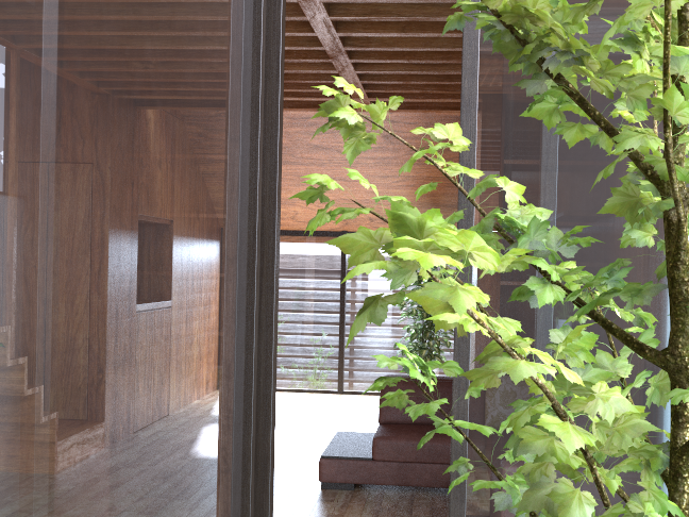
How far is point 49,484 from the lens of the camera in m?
1.34

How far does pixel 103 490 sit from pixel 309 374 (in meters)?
7.54

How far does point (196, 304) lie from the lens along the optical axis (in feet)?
6.85

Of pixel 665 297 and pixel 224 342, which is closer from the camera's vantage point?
pixel 224 342

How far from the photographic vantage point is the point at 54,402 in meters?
1.35

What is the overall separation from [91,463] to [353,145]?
951mm

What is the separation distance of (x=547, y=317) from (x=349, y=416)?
5234 millimetres

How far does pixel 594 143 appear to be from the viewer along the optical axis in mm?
1724

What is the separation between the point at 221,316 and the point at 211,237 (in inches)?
8.9

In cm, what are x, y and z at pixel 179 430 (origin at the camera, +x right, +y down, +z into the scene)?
(-35, 36, 198)

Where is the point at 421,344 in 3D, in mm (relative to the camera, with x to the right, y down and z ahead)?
(690, 766, 8398)

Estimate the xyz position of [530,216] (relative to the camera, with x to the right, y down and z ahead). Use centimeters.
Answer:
(36, -8, 182)

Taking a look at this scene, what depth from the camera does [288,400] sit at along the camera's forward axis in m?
8.48

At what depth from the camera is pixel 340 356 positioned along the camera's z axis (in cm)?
898

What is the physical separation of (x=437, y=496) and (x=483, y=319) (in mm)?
4031

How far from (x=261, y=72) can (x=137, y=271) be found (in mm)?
1060

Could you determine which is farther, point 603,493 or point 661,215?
point 661,215

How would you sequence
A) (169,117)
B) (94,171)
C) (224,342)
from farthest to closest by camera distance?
1. (224,342)
2. (169,117)
3. (94,171)

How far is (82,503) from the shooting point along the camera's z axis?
146cm

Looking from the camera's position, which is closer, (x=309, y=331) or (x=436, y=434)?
(x=436, y=434)

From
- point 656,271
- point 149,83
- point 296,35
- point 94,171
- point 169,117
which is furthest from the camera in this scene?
point 296,35

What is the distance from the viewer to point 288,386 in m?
9.07

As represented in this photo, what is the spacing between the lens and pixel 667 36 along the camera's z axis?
136cm
